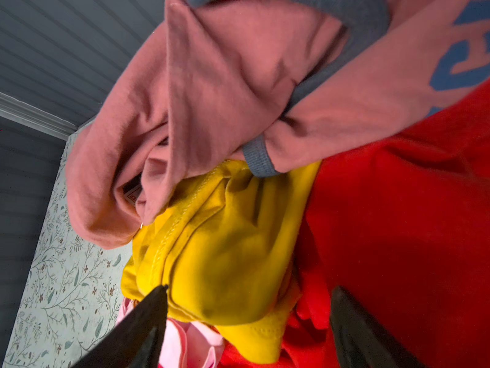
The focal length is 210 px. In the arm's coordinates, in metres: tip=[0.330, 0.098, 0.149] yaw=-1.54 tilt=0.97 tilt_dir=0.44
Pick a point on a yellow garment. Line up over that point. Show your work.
Yellow garment: pixel (216, 248)
Where the gripper would land: (261, 294)
Offset right in the image ≈ -0.018 m
Offset up in the image ≈ 0.021 m
Image right, in the arm's axes = (cos(yaw), sin(yaw)) = (cos(-1.54), sin(-1.54)) = (0.031, -1.000)
Image up, in the arm's axes = (-sin(yaw), cos(yaw)) = (1.000, 0.031)
Move = offset right × image right + offset up × image up = -0.018 × (0.031, -1.000) + 0.021 × (1.000, 0.031) = (0.020, 0.019) m
New position = tip + move = (0.330, 0.098) + (0.020, 0.019) = (0.350, 0.117) m
Length of the move = √(0.020² + 0.019²) = 0.028 m
Lined up before moving (within 0.02 m)? 0.028 ≥ 0.02, so no
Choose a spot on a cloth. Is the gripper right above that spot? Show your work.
Cloth: pixel (193, 345)
Where the gripper would land: (261, 294)
Offset right in the image ≈ -0.084 m
Offset up in the image ≈ -0.041 m
Image right, in the arm's axes = (cos(yaw), sin(yaw)) = (cos(-1.54), sin(-1.54)) = (0.031, -1.000)
Image up, in the arm's axes = (-sin(yaw), cos(yaw)) = (1.000, 0.031)
Move = offset right × image right + offset up × image up = -0.084 × (0.031, -1.000) + (-0.041) × (1.000, 0.031) = (-0.044, 0.083) m
New position = tip + move = (0.330, 0.098) + (-0.044, 0.083) = (0.286, 0.181) m
Length of the move = √((-0.044)² + 0.083²) = 0.094 m
Lined up (within 0.02 m)? 0.094 ≥ 0.02, so no
